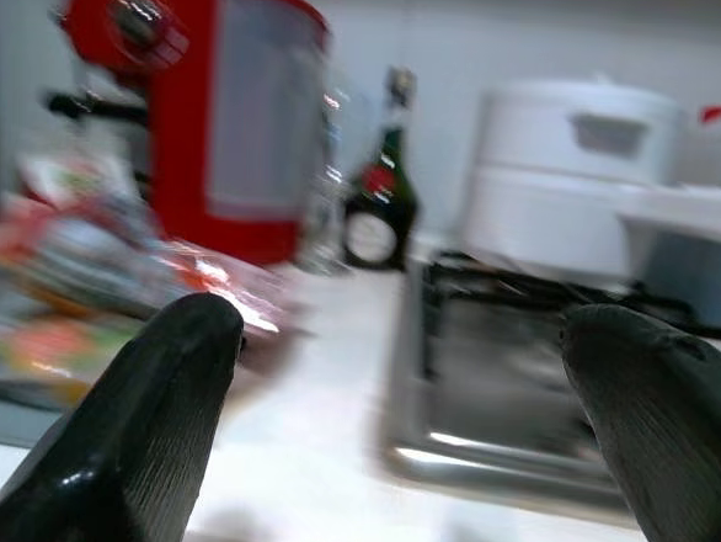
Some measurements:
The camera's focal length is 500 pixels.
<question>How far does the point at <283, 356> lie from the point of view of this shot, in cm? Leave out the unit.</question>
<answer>31.6</answer>
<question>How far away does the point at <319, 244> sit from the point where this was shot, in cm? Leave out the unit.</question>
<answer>61.1</answer>
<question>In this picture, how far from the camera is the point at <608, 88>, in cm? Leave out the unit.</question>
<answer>43.1</answer>
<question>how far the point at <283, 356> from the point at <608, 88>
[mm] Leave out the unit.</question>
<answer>357</answer>
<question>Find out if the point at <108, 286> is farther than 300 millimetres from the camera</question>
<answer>No</answer>
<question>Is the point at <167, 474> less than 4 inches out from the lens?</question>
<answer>Yes</answer>
